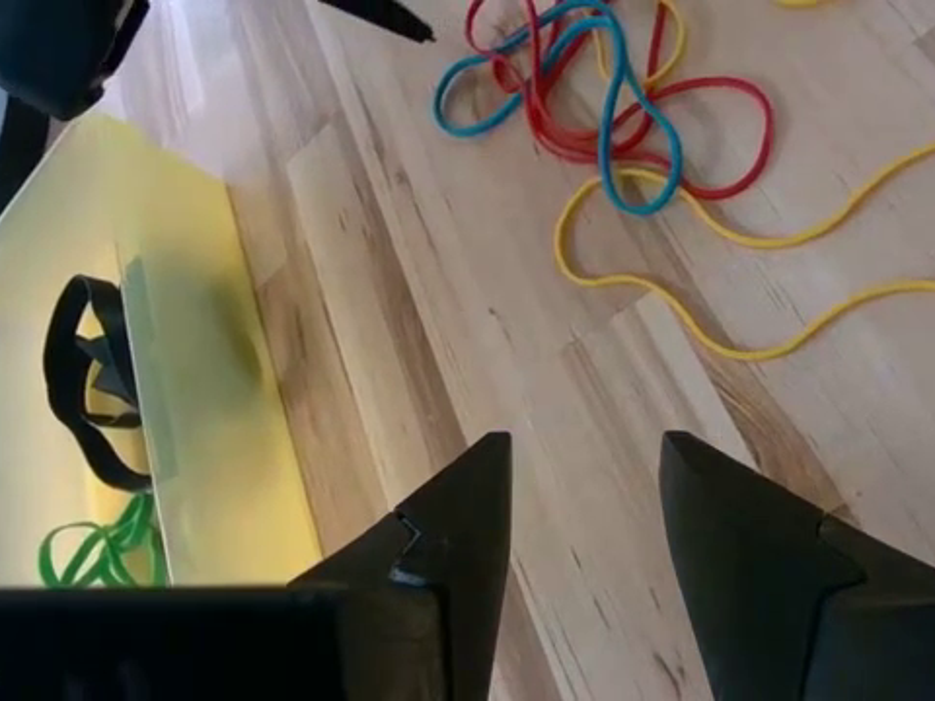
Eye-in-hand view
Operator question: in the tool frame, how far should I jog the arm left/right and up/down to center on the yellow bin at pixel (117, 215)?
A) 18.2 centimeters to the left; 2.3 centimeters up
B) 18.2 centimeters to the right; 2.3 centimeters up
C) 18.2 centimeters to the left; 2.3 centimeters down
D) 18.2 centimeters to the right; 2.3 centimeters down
A)
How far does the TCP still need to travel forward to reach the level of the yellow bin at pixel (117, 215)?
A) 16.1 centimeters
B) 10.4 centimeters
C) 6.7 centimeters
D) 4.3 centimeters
A)
